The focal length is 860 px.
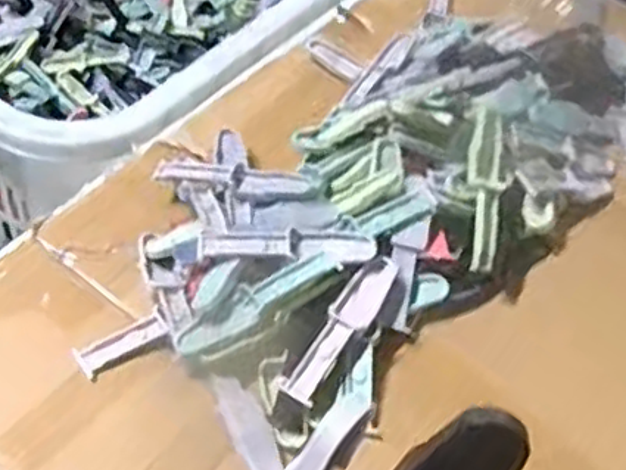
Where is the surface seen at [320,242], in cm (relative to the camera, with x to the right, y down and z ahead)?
(0.3, 0.4, 52.4)

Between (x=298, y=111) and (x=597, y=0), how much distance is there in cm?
33.2

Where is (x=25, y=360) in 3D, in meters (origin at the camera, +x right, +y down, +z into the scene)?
(-0.165, 0.072, 0.481)

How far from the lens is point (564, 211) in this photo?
63.0 cm

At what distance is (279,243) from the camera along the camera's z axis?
0.518 metres

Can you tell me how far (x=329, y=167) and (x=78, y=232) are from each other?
0.557 feet

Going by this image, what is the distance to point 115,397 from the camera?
1.543ft

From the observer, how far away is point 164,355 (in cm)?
48.7

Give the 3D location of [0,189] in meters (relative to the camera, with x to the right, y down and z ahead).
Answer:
(-0.303, -0.044, 0.805)

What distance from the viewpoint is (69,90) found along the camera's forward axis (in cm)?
98.9

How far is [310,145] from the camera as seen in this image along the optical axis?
22.79 inches

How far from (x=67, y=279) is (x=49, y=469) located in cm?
12.5

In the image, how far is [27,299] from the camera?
0.507 metres

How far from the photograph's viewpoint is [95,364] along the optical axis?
0.481 meters

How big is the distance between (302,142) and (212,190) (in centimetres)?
7.1

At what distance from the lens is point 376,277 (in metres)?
0.523
